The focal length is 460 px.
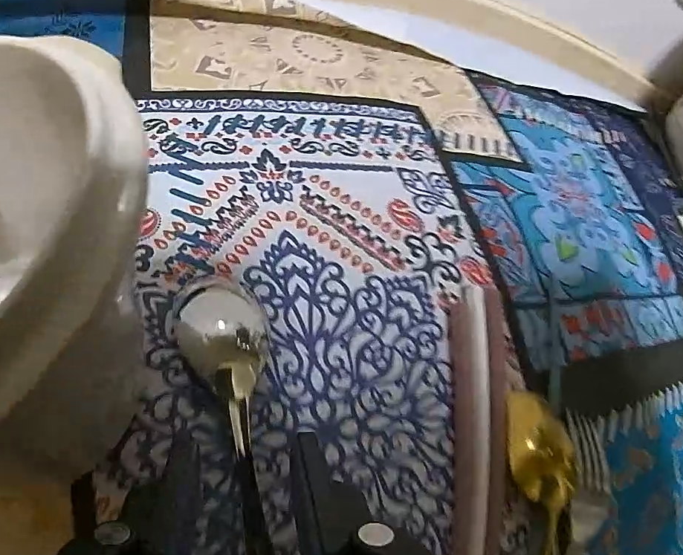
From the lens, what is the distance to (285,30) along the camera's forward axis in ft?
0.82

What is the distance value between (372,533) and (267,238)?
11.8 centimetres

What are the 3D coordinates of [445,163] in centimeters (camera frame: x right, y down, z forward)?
(5.5, -6.0, 22.9)

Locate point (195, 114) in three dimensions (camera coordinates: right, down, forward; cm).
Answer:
(-6.4, -7.7, 19.3)

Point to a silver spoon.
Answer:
(223,330)

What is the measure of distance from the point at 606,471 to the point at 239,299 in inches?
6.67

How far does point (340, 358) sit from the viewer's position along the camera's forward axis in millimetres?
156

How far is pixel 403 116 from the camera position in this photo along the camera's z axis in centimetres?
23.8

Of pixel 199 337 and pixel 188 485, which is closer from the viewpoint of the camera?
pixel 188 485

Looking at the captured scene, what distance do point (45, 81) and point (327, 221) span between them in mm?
128

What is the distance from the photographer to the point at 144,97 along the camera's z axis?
0.619 feet

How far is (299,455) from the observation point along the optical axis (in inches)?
4.19

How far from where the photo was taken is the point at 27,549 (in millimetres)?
91

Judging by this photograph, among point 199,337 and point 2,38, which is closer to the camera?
point 2,38

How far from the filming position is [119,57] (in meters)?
0.20

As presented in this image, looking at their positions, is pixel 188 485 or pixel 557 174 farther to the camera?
pixel 557 174

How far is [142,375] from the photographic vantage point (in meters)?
0.13
